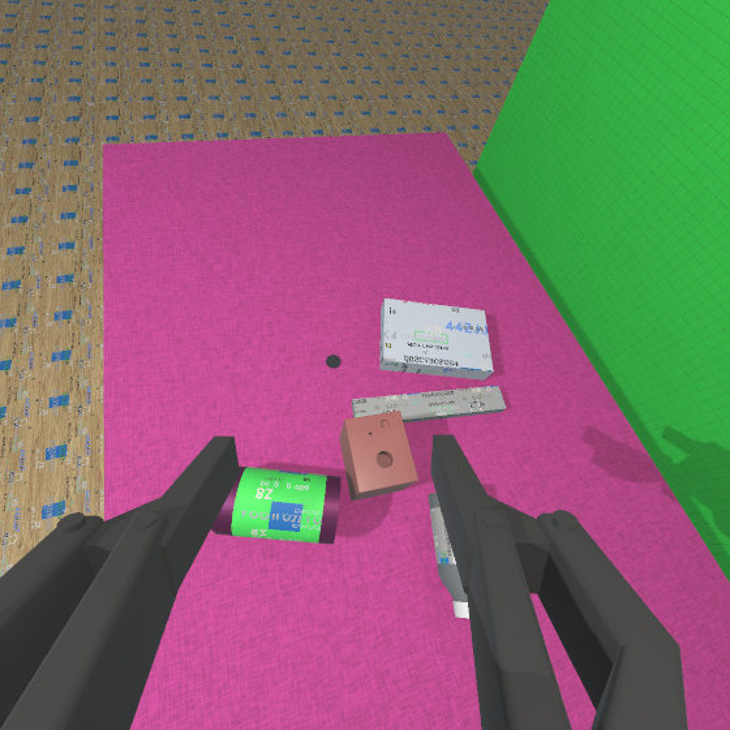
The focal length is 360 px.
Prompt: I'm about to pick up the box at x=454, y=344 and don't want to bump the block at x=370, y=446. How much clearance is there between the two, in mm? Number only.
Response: 83

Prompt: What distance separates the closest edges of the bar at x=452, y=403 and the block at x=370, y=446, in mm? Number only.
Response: 6

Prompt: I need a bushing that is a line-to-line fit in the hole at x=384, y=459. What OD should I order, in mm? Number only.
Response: 18

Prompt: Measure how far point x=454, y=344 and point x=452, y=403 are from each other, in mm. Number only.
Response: 83

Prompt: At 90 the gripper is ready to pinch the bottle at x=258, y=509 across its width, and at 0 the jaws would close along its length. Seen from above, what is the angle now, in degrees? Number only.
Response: 5

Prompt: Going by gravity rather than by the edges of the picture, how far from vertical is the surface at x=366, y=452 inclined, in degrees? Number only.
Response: 90

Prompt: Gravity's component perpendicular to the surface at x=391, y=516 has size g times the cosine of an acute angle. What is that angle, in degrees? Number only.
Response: 0

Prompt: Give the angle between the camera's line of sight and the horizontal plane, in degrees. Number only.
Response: 62

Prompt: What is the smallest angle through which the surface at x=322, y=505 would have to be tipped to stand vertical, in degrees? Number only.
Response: 89

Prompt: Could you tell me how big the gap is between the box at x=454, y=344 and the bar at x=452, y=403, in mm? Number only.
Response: 15

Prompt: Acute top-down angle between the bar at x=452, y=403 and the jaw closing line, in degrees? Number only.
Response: 9

